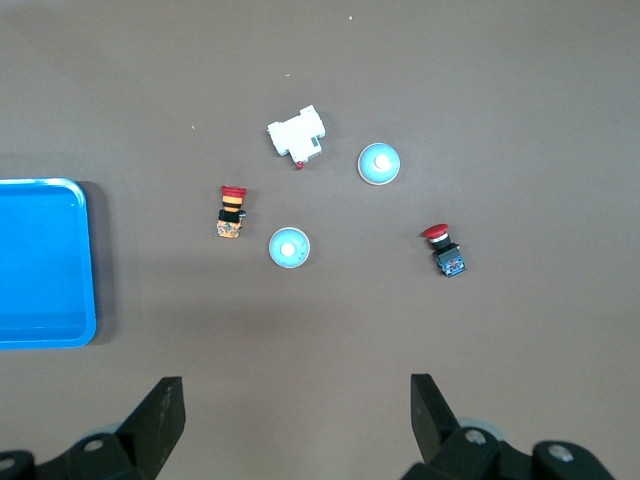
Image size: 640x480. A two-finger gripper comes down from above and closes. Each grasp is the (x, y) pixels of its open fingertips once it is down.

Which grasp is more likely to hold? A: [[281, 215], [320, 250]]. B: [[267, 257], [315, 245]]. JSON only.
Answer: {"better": "B", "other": "slips"}

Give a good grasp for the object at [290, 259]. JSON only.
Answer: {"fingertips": [[269, 230], [310, 262]]}

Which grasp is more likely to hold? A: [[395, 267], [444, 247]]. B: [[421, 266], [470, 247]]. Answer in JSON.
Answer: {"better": "B", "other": "finger_hits_object"}

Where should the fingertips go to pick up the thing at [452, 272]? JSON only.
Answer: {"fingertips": [[426, 256], [460, 241]]}

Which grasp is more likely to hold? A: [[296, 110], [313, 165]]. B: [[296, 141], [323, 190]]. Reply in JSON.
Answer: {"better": "A", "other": "finger_hits_object"}

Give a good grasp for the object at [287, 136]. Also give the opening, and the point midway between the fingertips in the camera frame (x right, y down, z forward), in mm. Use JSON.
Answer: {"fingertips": [[273, 150], [328, 132]], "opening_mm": 90, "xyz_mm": [-33, -154, 595]}

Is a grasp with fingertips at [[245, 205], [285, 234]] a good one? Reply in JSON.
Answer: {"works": false, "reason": "finger_hits_object"}

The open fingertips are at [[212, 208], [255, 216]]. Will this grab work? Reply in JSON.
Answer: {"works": true}

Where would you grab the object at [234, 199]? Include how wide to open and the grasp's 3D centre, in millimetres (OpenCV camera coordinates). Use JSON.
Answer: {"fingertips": [[215, 210], [251, 213]], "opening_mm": 57, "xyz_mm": [-138, -47, 605]}

